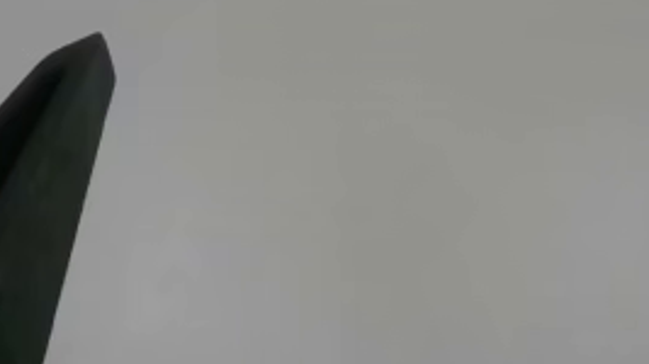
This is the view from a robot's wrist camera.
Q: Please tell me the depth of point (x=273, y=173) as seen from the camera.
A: Roughly 296mm.
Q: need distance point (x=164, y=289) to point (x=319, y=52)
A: ~127mm
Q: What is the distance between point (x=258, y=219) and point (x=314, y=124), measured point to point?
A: Somewhere around 50mm.
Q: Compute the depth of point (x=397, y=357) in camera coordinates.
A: That's 244mm.
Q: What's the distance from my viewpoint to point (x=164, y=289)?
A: It's about 267mm away.
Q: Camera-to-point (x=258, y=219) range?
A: It's about 282mm away.
